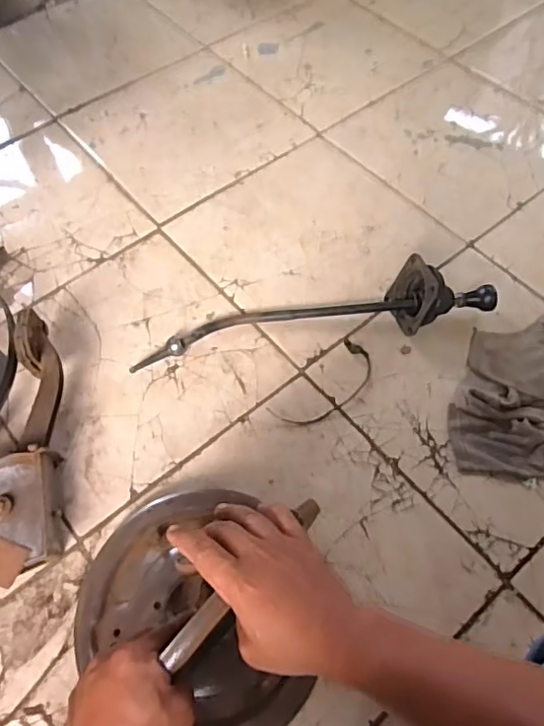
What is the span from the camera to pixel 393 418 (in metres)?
0.830

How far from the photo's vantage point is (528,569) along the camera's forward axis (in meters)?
0.718

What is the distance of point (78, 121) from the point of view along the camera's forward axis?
112.7cm

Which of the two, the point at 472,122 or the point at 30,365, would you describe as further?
the point at 472,122

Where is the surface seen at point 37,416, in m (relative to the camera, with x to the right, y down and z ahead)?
(-0.322, 0.074, 0.762)

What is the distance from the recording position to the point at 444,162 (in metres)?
1.081

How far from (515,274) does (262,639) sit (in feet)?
2.570

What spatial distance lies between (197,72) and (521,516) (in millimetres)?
1072

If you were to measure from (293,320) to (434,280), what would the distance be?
0.230 meters

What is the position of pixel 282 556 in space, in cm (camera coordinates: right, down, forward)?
(0.8, 14.2, 40.8)

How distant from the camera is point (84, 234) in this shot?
1009mm

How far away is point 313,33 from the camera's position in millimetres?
1278

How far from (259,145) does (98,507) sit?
2.461ft

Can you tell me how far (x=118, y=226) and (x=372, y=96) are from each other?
1.988 ft

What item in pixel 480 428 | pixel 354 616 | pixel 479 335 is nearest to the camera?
pixel 354 616

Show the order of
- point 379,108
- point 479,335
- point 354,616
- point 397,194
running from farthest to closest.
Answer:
point 379,108
point 397,194
point 479,335
point 354,616

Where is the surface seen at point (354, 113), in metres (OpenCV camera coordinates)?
(0.171, -0.517, 1.154)

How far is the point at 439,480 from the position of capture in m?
0.781

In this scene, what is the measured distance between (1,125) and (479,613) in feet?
3.999

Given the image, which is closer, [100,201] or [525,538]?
[525,538]

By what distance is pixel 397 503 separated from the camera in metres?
0.764

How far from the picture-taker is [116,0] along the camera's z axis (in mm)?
1323

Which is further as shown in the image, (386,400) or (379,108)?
(379,108)
